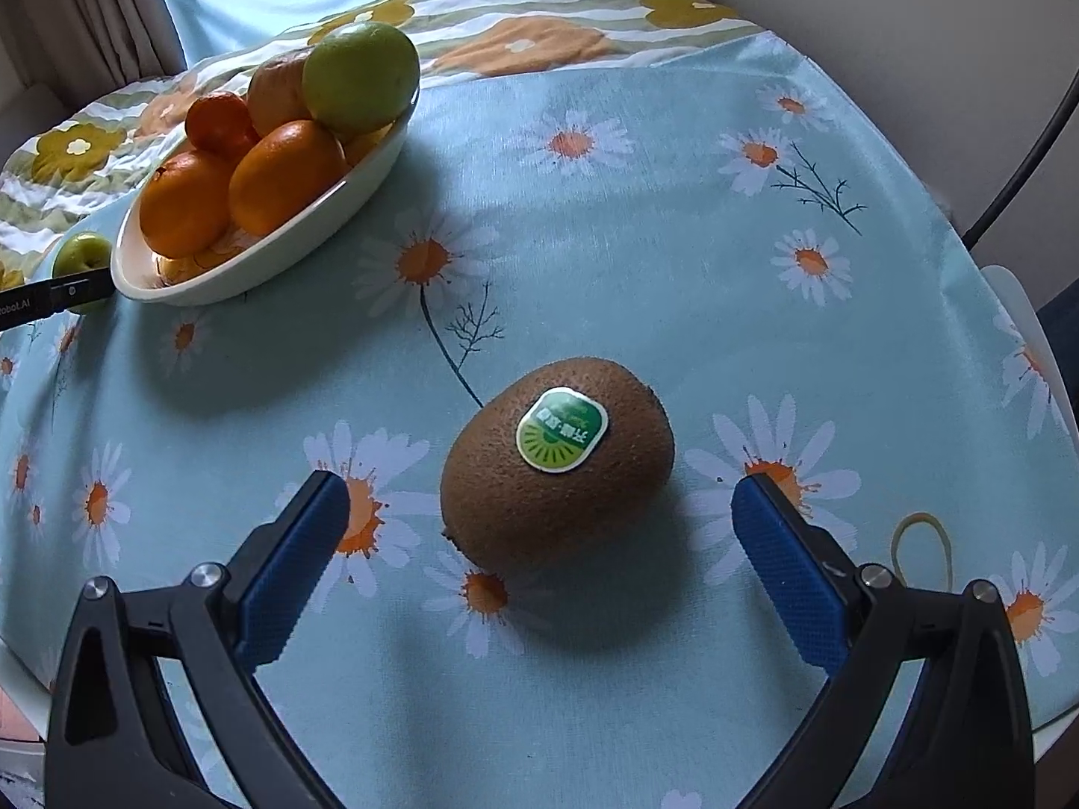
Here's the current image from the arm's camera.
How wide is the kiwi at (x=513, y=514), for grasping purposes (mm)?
For the kiwi at (x=513, y=514), the width is 44 millimeters.
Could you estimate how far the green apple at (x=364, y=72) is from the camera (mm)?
The green apple at (x=364, y=72) sits 148 millimeters from the camera.
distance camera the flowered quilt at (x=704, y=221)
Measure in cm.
The flowered quilt at (x=704, y=221) sits 18.2 centimeters from the camera.
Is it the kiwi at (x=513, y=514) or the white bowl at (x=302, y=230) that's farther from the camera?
In this photo, of the kiwi at (x=513, y=514) and the white bowl at (x=302, y=230), the more distant one is the white bowl.
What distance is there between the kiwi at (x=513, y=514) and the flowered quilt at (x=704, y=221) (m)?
From the kiwi at (x=513, y=514) to the flowered quilt at (x=704, y=221) it is 0.145 meters.
